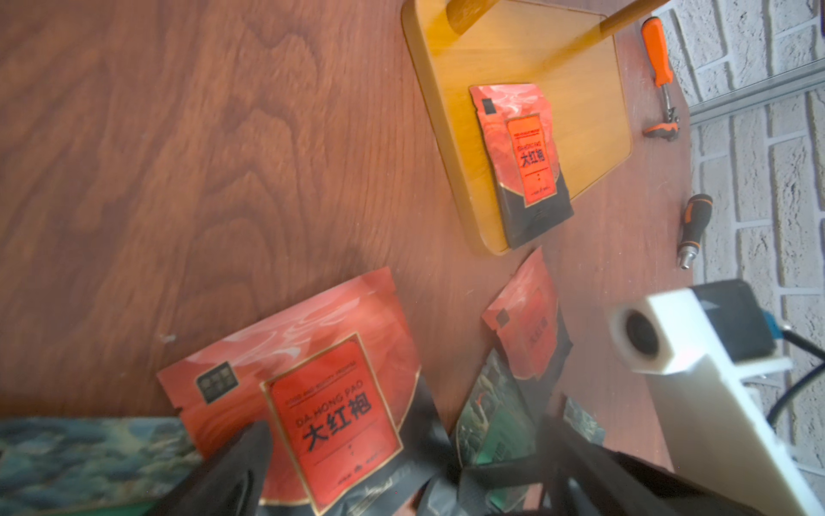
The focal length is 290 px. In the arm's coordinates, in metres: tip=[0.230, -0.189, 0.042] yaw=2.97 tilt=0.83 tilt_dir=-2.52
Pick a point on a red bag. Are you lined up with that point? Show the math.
Red bag: pixel (330, 402)
Where the gripper would land, going straight down: (363, 402)
Gap right in the image ≈ -0.014 m
Gap up in the image ≈ 0.003 m
Image right, in the arm's axes = (cos(yaw), sin(yaw)) = (cos(2.97), sin(2.97)) = (-0.985, 0.171)
Image up, in the arm's axes = (-sin(yaw), cos(yaw)) = (-0.171, -0.985)
Move = gap right × image right + gap up × image up = -0.014 × (-0.985, 0.171) + 0.003 × (-0.171, -0.985) = (0.013, -0.005) m
Target = tip + move = (0.230, -0.189) + (0.013, -0.005) = (0.243, -0.194) m
Length of the move = √(0.013² + (-0.005)²) = 0.014 m
Lined up (within 0.02 m)? 0.014 < 0.02, so yes
